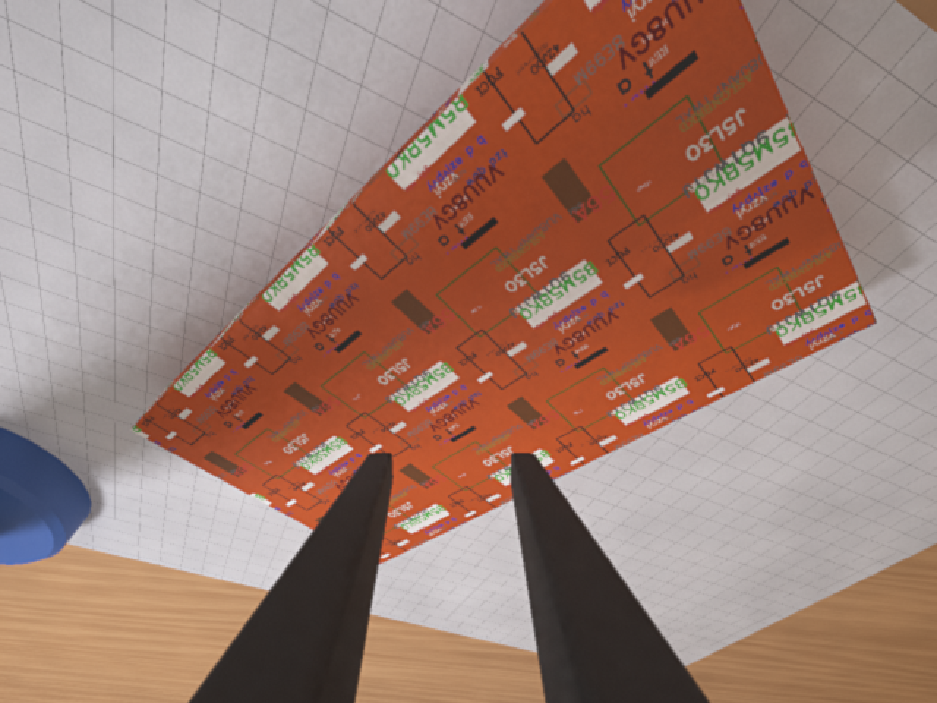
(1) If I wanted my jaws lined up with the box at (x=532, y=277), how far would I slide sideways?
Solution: Roughly 0.021m right for the box.
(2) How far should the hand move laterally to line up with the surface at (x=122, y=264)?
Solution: My estimate is 0.105m left.
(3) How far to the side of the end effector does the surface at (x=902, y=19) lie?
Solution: 0.103m right or so.
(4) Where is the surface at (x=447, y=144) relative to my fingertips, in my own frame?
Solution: 0.000m left, 0.065m up and 0.027m forward to get there.
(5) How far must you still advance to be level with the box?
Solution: Something like 0.036m.
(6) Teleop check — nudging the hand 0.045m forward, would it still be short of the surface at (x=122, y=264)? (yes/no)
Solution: yes
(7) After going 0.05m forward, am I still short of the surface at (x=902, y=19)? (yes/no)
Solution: no
